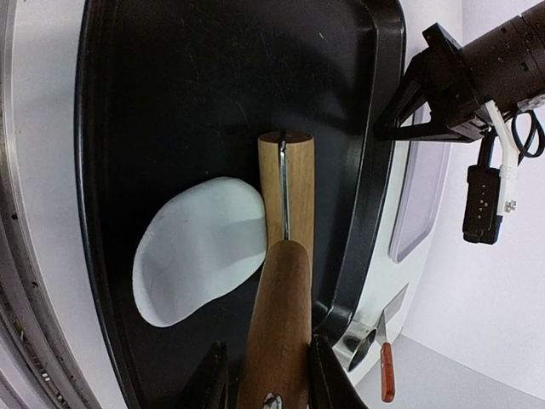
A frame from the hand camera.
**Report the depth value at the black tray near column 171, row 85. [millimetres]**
The depth is 115 millimeters.

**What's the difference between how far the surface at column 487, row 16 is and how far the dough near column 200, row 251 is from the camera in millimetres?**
That's about 290 millimeters.

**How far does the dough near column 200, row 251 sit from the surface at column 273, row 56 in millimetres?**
It comes to 112 millimeters.

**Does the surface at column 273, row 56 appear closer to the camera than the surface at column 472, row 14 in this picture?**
yes

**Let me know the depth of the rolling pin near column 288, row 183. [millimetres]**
145 millimeters.

